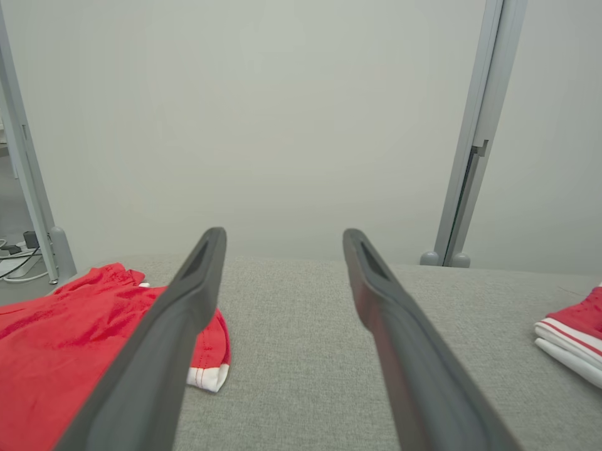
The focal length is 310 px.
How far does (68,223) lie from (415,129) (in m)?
0.879

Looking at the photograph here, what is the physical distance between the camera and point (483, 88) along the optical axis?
579 millimetres

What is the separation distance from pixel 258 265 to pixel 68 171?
609 millimetres

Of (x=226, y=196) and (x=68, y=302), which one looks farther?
(x=226, y=196)

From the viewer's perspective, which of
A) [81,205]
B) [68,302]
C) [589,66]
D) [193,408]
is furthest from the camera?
[81,205]

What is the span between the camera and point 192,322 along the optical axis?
2.96 inches

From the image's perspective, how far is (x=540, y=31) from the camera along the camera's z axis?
20.77 inches

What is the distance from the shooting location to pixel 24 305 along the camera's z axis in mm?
270

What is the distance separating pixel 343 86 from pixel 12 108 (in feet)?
2.573

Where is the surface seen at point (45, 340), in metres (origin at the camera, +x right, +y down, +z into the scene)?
(-0.211, 0.095, 0.243)

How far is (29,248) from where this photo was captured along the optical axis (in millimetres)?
1109

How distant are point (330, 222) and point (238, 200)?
0.719 ft

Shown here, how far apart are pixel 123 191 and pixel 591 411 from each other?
33.41 inches

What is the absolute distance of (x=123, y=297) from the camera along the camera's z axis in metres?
0.306

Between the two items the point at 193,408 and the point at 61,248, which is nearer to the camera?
the point at 193,408

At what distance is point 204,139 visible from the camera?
0.658m

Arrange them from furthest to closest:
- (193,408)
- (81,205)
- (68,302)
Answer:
(81,205) > (68,302) > (193,408)

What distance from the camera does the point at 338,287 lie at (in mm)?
378

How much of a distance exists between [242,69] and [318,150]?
0.222 metres

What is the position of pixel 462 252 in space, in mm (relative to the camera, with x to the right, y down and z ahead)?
(379, 65, 724)

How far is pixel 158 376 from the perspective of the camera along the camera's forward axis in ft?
0.198

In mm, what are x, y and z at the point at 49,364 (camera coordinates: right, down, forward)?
(-189, 105, 221)
